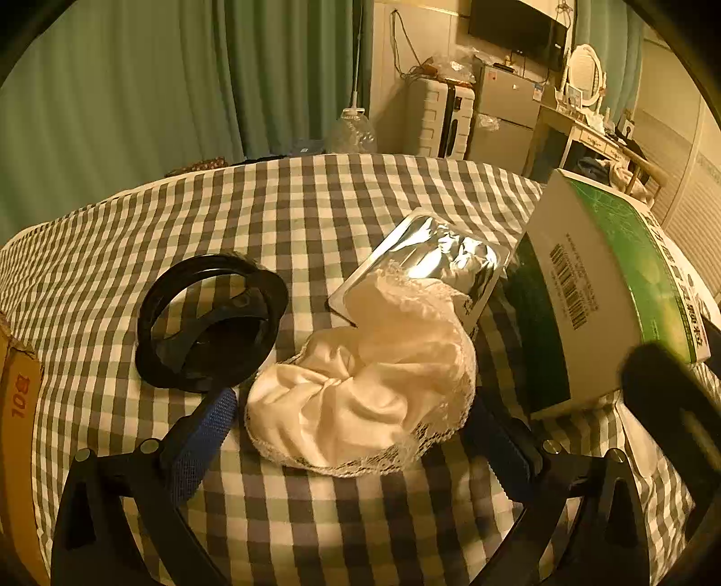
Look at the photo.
Where in the image can you see a checked tablecloth?
[271, 212]

Could you figure out which of point [440, 107] and the silver foil pack is farther away? Answer in a sentence.
It would be point [440, 107].

